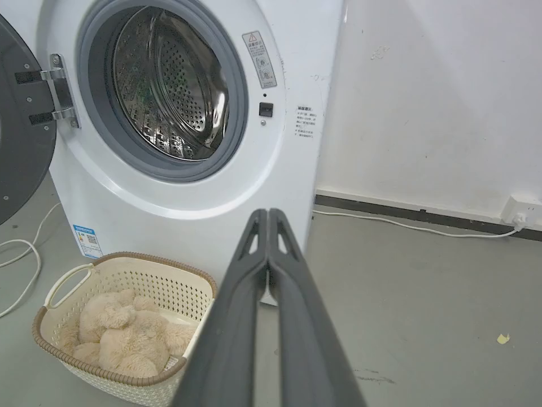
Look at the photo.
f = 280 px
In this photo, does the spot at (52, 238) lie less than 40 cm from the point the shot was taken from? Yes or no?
No.
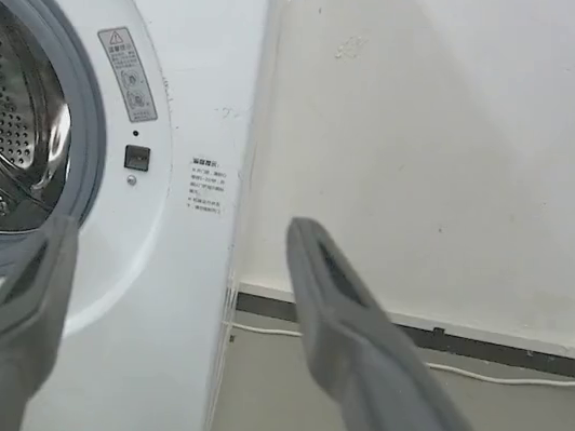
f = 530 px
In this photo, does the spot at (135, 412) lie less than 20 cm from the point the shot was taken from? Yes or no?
No.
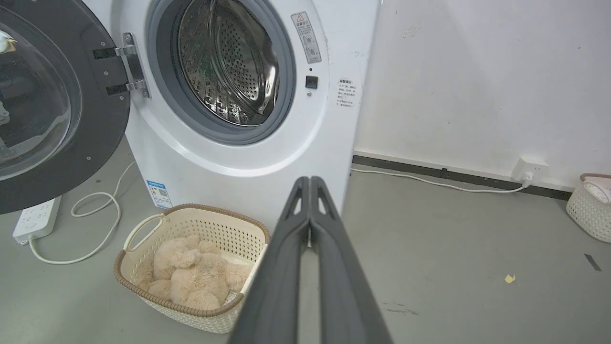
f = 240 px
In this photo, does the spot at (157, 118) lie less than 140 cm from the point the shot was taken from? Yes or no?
Yes.
